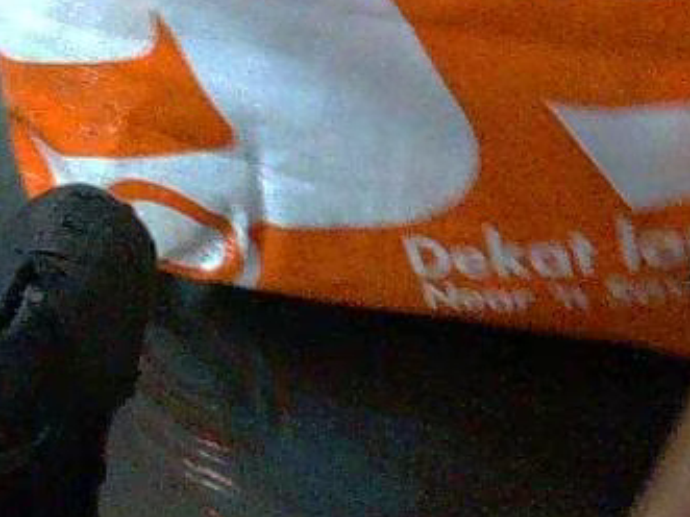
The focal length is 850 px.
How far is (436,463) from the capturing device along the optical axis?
0.29 metres

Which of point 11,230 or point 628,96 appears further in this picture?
point 628,96

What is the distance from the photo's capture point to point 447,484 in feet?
0.93

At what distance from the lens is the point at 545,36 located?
0.21m

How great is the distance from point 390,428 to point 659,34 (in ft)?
0.53

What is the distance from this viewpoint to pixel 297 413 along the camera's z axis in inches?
11.94

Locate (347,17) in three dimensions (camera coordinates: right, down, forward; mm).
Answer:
(1, -65, 219)

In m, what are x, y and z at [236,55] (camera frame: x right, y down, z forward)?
(-0.031, -0.059, 0.240)

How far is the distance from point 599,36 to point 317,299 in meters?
0.15

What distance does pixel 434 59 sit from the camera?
0.22m

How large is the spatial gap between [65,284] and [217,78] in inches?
7.13

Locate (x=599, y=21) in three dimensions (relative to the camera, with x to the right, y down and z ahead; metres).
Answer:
(0.063, -0.059, 0.202)

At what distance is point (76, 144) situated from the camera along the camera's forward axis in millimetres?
294

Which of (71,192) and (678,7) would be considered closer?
(71,192)

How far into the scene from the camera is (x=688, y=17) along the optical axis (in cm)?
19.7

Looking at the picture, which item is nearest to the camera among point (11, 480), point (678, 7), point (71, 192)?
point (11, 480)

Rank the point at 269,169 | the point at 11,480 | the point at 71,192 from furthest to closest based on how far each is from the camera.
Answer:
the point at 269,169 > the point at 71,192 > the point at 11,480

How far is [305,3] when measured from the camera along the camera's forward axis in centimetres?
22.0

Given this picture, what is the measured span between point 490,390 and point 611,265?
0.226ft

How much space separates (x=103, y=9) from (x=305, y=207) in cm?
8.8

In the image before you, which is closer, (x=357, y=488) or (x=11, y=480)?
(x=11, y=480)

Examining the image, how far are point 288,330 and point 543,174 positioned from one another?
12.5 cm

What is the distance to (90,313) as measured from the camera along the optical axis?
0.08 m
